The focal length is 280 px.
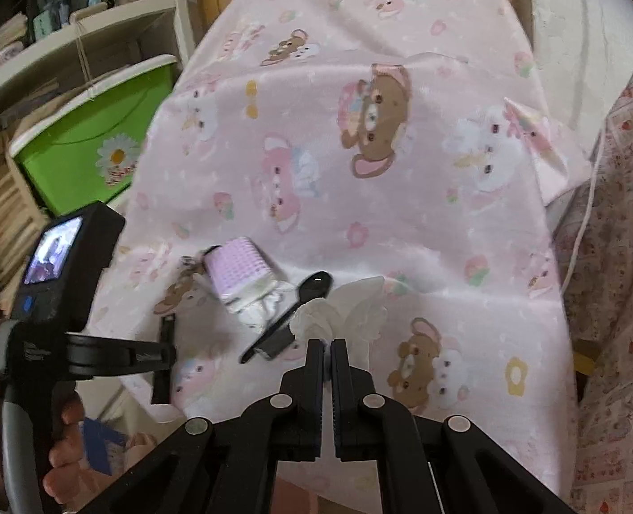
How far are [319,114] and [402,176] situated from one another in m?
0.08

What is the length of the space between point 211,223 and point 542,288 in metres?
0.36

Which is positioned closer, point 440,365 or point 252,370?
point 440,365

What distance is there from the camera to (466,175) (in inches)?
7.15

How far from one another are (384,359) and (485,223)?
142 millimetres

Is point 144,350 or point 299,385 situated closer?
point 299,385

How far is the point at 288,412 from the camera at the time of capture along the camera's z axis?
0.07 meters

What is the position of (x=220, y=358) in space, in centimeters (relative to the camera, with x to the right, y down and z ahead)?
(-8.6, 8.9, 22.3)

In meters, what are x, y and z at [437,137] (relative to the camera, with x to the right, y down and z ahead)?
(0.087, -0.088, 0.172)

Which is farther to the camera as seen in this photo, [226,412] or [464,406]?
[226,412]

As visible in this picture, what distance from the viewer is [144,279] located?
12.48 inches

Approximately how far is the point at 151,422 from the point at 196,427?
0.75 metres

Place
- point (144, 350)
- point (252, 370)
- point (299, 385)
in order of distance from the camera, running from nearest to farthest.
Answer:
1. point (299, 385)
2. point (144, 350)
3. point (252, 370)

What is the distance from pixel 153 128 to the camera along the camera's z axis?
0.24 meters

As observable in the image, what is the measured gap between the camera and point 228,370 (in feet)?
0.70

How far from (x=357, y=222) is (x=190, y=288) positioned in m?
0.20

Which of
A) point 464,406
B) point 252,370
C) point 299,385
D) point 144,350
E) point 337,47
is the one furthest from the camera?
point 337,47

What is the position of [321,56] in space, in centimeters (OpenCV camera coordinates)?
(0.4, -26.6, 29.2)

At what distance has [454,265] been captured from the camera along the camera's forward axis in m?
0.23

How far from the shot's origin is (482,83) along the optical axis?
0.14 m

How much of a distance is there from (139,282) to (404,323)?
330mm

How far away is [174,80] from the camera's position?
1.736 feet

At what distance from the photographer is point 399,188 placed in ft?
0.68
